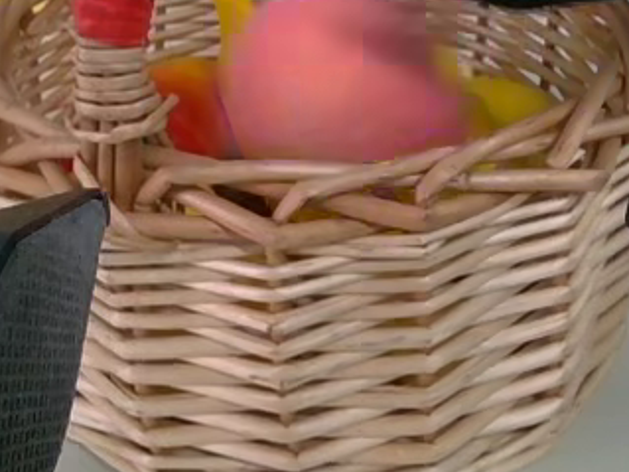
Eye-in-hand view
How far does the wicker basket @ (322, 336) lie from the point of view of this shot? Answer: 16.5 centimetres
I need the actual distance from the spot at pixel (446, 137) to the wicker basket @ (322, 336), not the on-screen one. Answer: 5.8 centimetres
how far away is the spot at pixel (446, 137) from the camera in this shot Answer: 18.8 centimetres
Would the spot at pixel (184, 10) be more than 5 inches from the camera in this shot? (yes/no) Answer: Yes
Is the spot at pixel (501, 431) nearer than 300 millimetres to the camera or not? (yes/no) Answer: Yes
